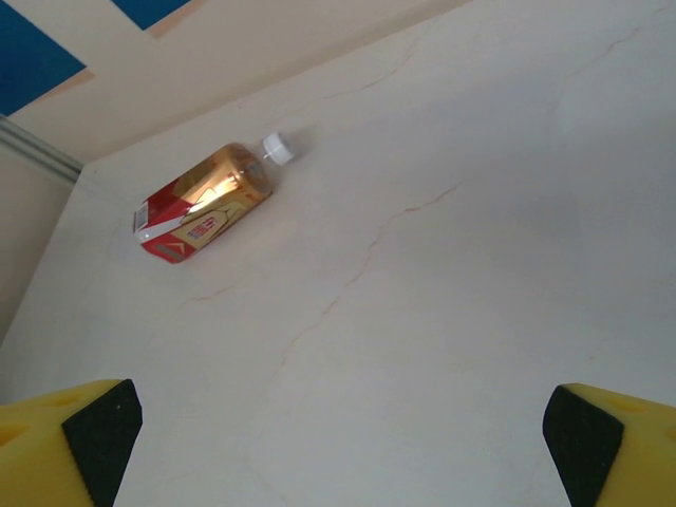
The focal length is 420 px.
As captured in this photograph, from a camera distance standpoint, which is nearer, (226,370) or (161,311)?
(226,370)

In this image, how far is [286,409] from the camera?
0.317m

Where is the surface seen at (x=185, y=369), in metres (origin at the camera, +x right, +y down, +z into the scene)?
(-0.143, 0.110, 0.394)

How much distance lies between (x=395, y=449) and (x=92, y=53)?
1.943 ft

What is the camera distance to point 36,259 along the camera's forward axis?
2.390ft

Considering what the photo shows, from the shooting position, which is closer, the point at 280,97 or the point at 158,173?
the point at 280,97

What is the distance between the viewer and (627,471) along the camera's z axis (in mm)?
68

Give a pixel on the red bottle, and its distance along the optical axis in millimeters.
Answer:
(206, 206), 402 millimeters

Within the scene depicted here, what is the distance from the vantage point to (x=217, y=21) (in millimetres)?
473

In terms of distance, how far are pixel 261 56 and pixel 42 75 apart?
33.6 centimetres

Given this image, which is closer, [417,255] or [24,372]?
[417,255]

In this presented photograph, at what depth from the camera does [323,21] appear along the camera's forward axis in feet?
1.495

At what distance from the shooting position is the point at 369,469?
10.48 inches

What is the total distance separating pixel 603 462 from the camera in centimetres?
7.5

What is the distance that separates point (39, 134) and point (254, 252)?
566 millimetres

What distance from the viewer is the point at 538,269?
265 mm

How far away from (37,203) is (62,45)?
1.084 feet

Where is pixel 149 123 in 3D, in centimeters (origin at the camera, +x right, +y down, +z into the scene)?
(-29.2, -20.5, 64.7)
